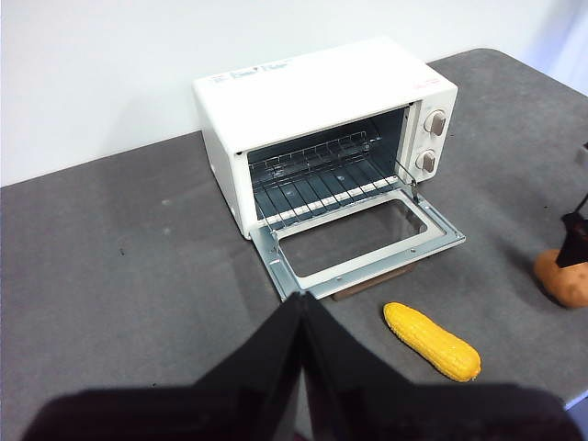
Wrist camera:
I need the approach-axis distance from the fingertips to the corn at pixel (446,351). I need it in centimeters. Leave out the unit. 31.7
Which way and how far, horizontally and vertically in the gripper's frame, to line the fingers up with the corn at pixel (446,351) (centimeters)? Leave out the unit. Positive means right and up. (+17.5, -25.6)
